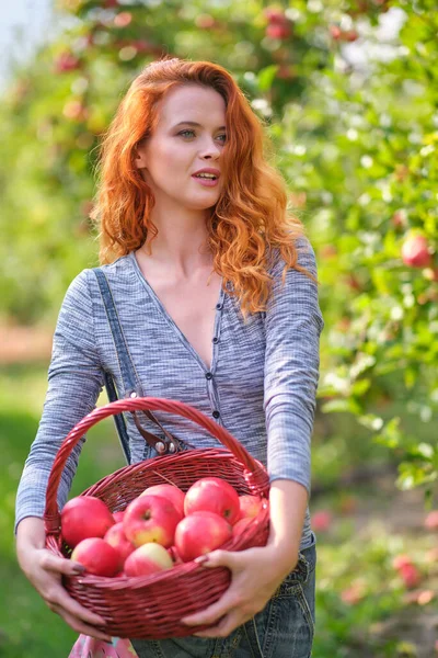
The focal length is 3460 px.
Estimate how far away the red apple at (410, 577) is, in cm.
737.7
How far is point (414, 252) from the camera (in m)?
5.889
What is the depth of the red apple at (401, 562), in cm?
751.4
